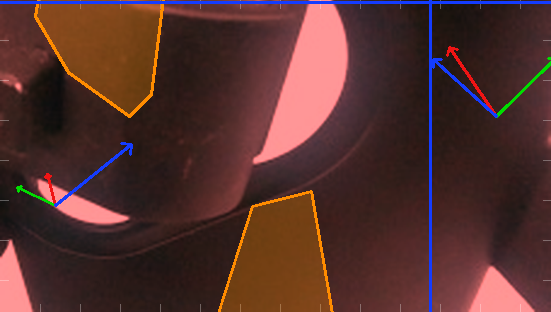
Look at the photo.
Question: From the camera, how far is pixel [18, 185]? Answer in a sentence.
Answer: Along the camera's viewing axis, pixel [18, 185] is 3.1 inches out.

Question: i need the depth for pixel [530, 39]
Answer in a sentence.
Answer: Judging by eye, pixel [530, 39] is 2.8 inches from the camera.

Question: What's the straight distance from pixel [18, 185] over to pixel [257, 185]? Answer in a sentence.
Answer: Pixel [257, 185] lies at a distance from pixel [18, 185] of about 1.5 inches.

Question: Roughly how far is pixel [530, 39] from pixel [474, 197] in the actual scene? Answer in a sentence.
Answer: The direct distance between pixel [530, 39] and pixel [474, 197] works out to 0.9 inches.

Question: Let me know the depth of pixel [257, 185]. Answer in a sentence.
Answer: The scene depth at pixel [257, 185] is 3.1 inches.

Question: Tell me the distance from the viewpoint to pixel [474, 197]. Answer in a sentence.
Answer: In this image, the depth of pixel [474, 197] is roughly 3.3 inches.

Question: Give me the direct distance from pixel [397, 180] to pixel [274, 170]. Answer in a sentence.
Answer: Going straight from pixel [397, 180] to pixel [274, 170] covers 0.7 inches.

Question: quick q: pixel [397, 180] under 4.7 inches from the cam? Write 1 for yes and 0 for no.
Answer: 1

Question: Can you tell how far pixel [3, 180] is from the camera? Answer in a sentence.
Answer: The distance from the camera to pixel [3, 180] is 3.1 inches.

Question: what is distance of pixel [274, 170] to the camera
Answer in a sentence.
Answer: Pixel [274, 170] lies at roughly 3.1 inches from the camera.

